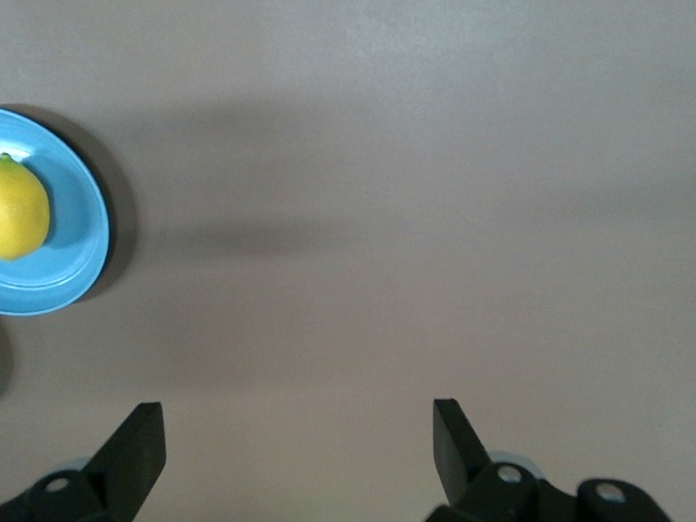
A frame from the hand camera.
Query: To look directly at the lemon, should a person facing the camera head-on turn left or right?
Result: right
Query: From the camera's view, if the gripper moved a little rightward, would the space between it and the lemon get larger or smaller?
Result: larger
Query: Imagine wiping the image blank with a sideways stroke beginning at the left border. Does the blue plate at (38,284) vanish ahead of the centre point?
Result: yes
